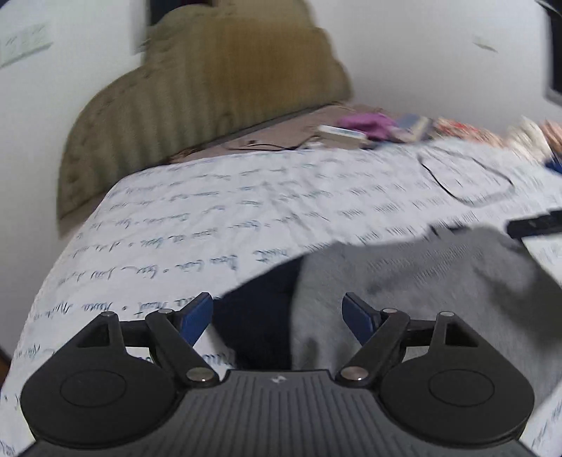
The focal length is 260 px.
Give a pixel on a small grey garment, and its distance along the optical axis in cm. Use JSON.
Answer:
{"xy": [421, 277], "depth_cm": 26.4}

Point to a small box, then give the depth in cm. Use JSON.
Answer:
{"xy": [340, 133], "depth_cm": 85.6}

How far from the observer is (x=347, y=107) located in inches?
59.65

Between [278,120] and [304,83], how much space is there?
32.7 centimetres

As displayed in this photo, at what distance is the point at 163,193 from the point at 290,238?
10.88 inches

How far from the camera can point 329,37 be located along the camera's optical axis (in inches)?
53.95

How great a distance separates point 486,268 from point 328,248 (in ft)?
0.72

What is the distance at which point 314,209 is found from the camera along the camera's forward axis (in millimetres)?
396

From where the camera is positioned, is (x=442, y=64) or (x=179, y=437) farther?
(x=442, y=64)

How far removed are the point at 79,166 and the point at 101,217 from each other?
0.29 meters

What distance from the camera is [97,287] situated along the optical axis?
25.9 centimetres

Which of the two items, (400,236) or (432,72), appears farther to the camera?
(432,72)

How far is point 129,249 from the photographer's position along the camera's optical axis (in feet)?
1.08

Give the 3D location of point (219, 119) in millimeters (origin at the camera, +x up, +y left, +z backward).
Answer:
(426, 215, -905)

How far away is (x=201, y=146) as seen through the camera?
868 millimetres

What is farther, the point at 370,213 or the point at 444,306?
the point at 370,213

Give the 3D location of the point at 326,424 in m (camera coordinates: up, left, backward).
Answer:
(-0.037, -0.010, -0.041)

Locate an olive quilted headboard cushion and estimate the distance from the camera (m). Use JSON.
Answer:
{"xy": [210, 88], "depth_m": 0.815}

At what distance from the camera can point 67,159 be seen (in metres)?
0.51

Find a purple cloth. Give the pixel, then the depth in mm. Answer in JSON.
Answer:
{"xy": [365, 123], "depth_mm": 910}

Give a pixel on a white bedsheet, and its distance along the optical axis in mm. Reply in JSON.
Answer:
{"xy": [245, 210], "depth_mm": 403}

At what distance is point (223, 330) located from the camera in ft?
0.68
